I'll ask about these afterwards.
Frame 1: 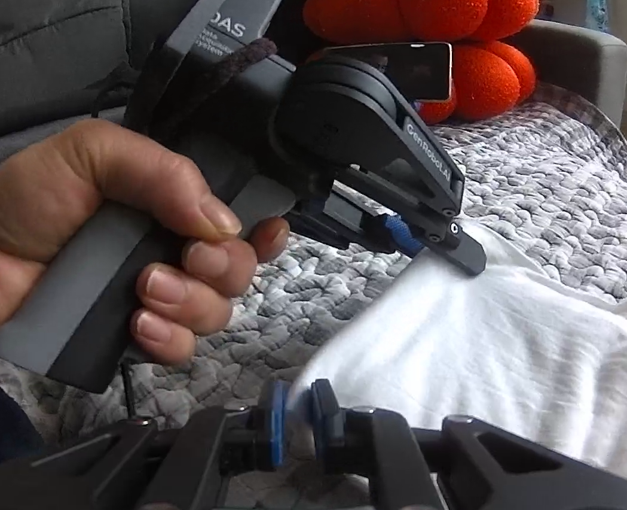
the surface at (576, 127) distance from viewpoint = 22.2 inches
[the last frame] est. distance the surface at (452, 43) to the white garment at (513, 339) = 20.5 inches
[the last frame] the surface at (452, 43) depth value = 22.5 inches
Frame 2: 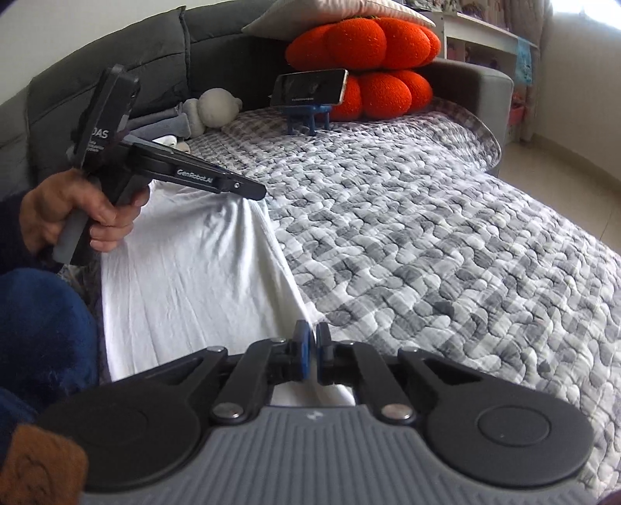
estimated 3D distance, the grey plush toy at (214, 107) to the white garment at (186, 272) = 21.2 inches
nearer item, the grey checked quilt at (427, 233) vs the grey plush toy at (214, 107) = The grey checked quilt
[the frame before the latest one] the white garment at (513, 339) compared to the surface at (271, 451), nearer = The surface at (271, 451)
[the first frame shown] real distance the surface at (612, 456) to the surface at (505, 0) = 22.6 inches
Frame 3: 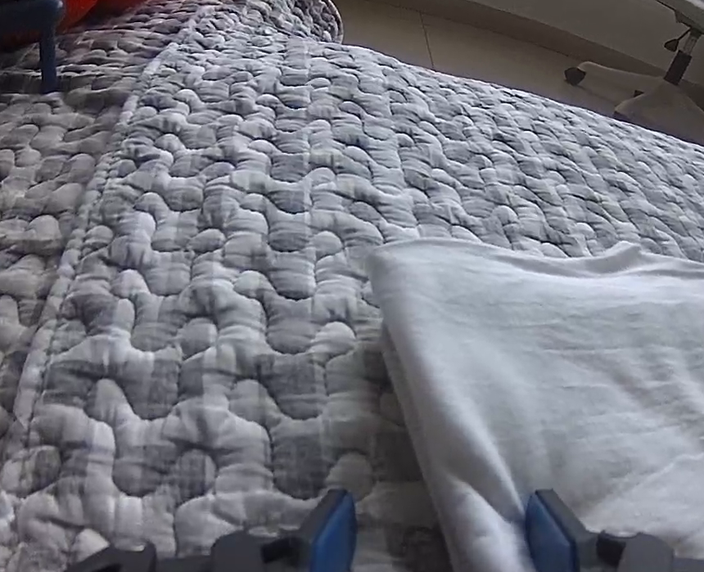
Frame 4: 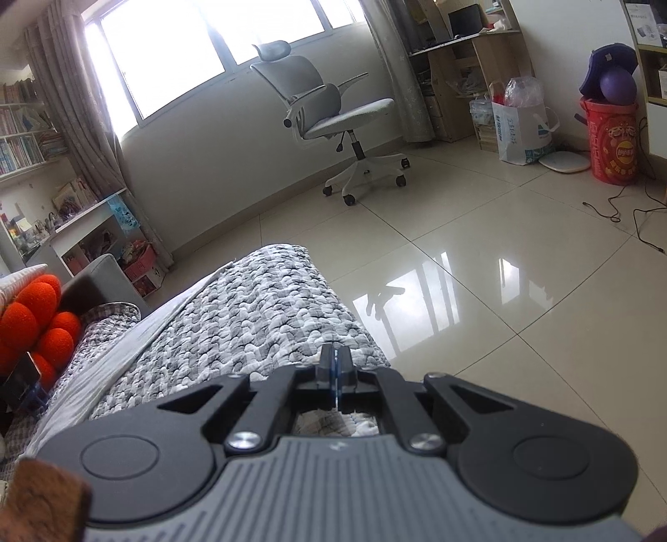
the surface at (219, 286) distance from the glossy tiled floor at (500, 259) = 31.1 inches
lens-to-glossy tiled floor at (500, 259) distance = 33.5 inches
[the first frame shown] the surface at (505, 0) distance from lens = 19.5 inches
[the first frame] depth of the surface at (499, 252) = 9.7 inches
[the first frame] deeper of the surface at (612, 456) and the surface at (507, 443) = The surface at (612, 456)
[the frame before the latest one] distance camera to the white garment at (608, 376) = 7.5 inches
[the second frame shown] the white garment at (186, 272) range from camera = 9.1 inches
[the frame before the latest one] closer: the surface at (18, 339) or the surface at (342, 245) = The surface at (18, 339)
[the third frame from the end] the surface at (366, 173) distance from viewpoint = 13.1 inches
